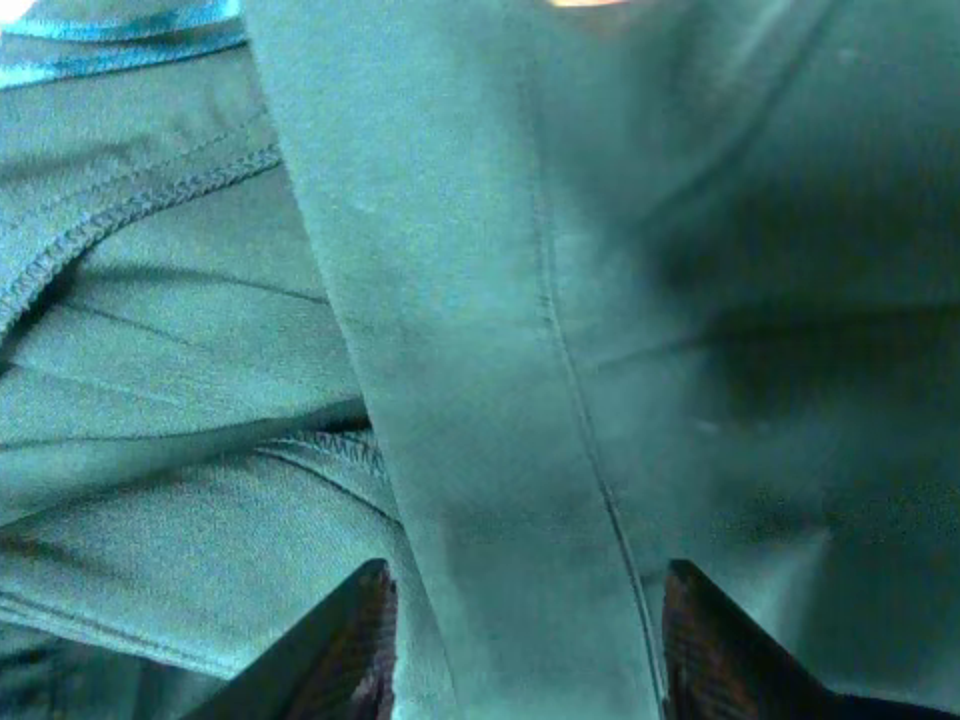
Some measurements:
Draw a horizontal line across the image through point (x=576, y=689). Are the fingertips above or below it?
The fingertips appear above point (x=576, y=689) in the image.
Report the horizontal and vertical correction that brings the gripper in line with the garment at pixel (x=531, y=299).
0.0 inches to the right and 1.1 inches up in the tool frame.
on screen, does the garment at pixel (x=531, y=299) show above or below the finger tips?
The garment at pixel (x=531, y=299) appears above the finger tips in the picture.
